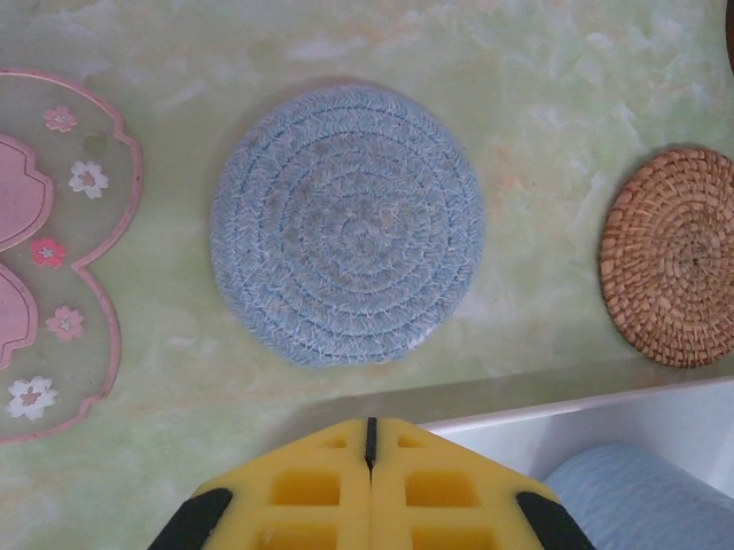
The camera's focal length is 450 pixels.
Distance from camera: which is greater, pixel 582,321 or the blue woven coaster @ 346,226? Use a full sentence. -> Checking pixel 582,321 against the blue woven coaster @ 346,226, the farther from the camera turns out to be pixel 582,321.
